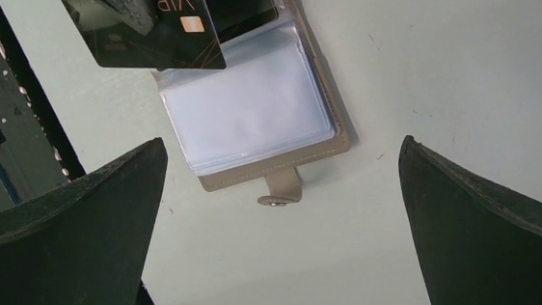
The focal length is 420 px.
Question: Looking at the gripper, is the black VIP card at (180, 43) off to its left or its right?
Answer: left

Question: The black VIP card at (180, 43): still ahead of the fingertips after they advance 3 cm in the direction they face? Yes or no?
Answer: Yes.

